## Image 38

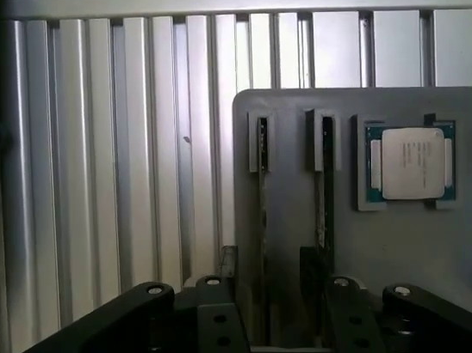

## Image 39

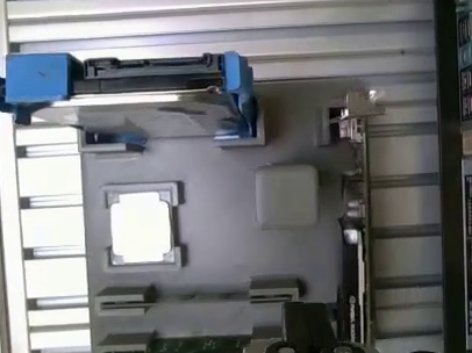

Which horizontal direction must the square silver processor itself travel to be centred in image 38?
left
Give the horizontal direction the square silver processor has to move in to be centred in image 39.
right
